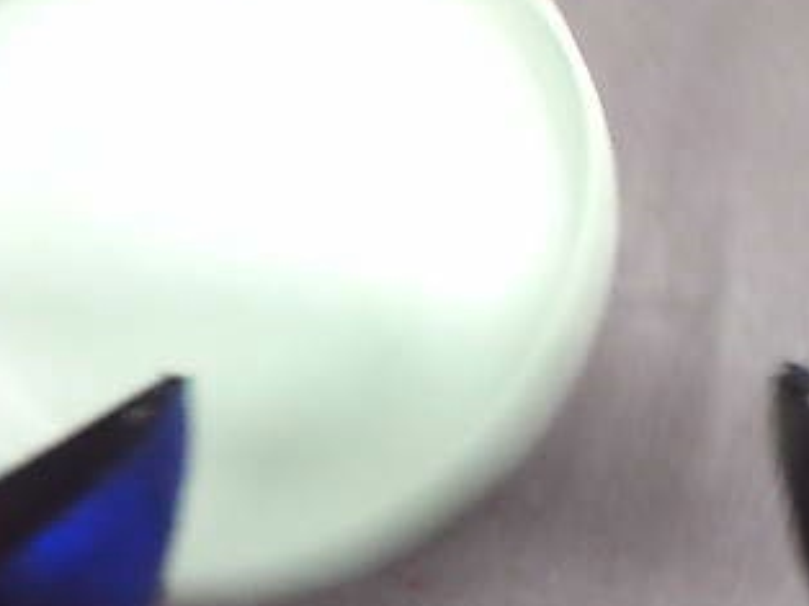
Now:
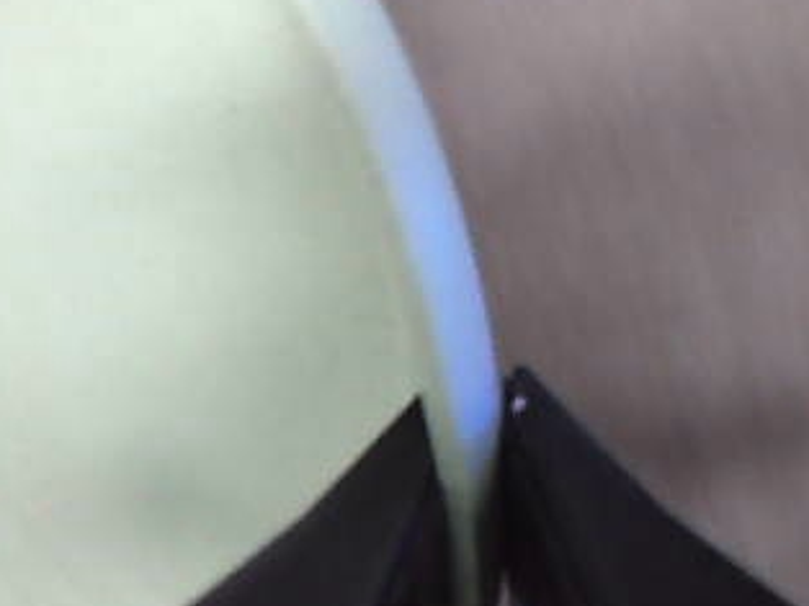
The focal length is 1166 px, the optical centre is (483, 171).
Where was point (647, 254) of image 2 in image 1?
hidden
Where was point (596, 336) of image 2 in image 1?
hidden
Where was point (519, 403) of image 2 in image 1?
on the gripper
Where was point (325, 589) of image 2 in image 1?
on the gripper
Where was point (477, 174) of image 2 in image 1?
out of view
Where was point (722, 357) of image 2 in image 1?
hidden
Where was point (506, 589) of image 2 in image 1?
on the gripper
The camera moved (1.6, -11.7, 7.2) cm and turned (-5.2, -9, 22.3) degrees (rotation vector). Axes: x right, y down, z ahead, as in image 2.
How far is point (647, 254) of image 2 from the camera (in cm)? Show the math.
In image 1: hidden, so can't triangulate
Depth ~ 31.5 cm
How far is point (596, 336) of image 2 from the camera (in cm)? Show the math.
In image 1: hidden, so can't triangulate
Depth ~ 32.1 cm
